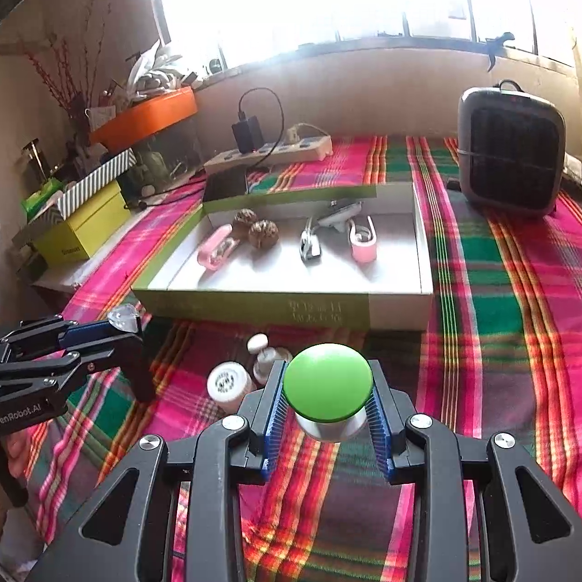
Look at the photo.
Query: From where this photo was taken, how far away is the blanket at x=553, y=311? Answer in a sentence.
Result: The camera sees the blanket at a depth of 6.3 inches.
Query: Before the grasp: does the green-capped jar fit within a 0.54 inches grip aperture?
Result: nope
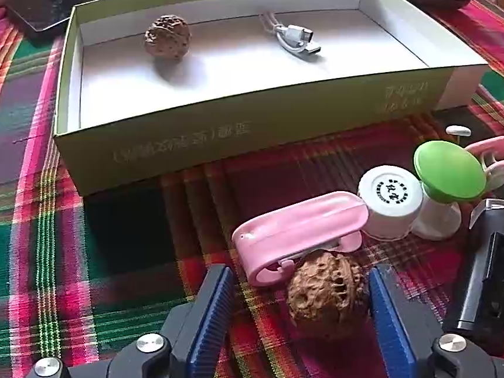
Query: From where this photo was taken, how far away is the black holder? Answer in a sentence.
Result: The camera sees the black holder at a depth of 4.7 inches.
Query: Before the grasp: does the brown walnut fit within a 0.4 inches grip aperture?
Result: nope
